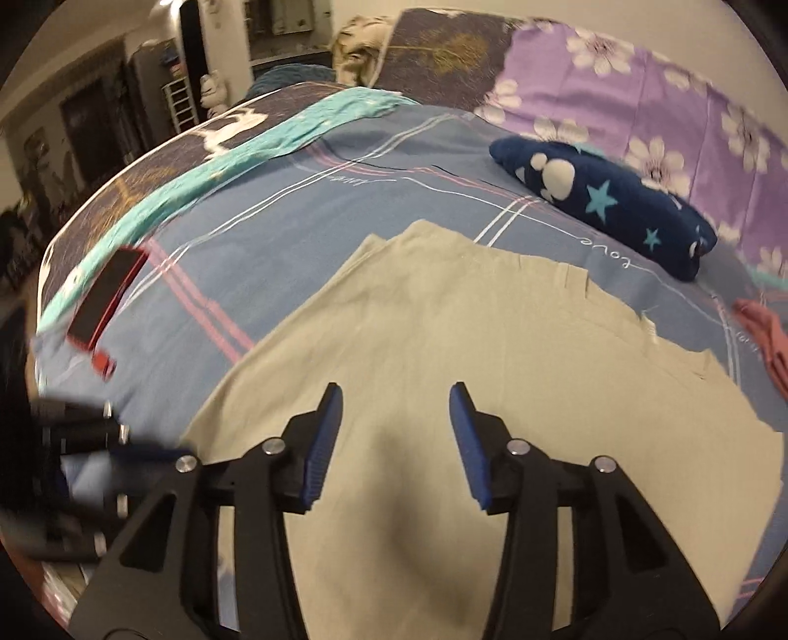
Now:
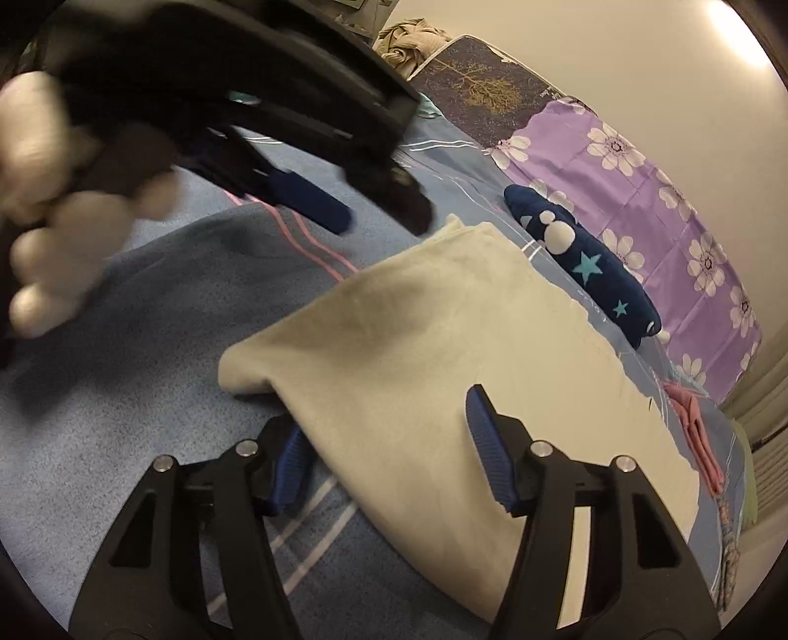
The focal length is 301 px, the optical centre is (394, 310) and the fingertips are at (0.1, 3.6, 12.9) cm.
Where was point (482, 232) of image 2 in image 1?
[405, 240]
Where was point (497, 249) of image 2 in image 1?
[425, 252]
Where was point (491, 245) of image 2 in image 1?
[416, 250]
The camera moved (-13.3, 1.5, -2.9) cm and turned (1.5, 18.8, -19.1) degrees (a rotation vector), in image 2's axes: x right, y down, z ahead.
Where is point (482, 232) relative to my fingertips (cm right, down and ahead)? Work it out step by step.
Same point in image 1: (405, 240)
Lens distortion: small
Without the rotation = (405, 240) rotated by (-1.5, -18.8, 19.1) degrees = (328, 237)
Disparity in x = 328 - 482 = -154 px
Pixels from centre = 328 - 394 = -66 px
Depth = (focal length · move right - pixels from centre · move ahead) / disparity = (301 · (-13.3) - (-66) · (-2.9)) / (-154) = (-4003.3 - 191.4) / (-154) = -4194.7 / (-154) = 27.2 cm
Right of the camera ≈ 8.3 cm
Down from the camera ≈ -7.4 cm
Offset = (right, down, depth) - fingertips = (8.3, -7.4, 27.2) - (0.1, 3.6, 12.9) = (8.2, -11.0, 14.3) cm
Between the fingers? no
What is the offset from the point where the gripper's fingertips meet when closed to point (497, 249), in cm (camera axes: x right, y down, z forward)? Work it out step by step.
Same point in image 1: (425, 252)
Lens distortion: small
Without the rotation = (425, 252) rotated by (-1.5, -18.8, 19.1) degrees = (343, 256)
Disparity in x = 343 - 497 = -154 px
Pixels from centre = 343 - 394 = -51 px
Depth = (focal length · move right - pixels from centre · move ahead) / disparity = (301 · (-13.3) - (-51) · (-2.9)) / (-154) = (-4003.3 - 147.9) / (-154) = -4151.2 / (-154) = 27.0 cm
Right of the camera ≈ 9.7 cm
Down from the camera ≈ -5.7 cm
Offset = (right, down, depth) - fingertips = (9.7, -5.7, 27.0) - (0.1, 3.6, 12.9) = (9.6, -9.3, 14.1) cm
Between the fingers? no
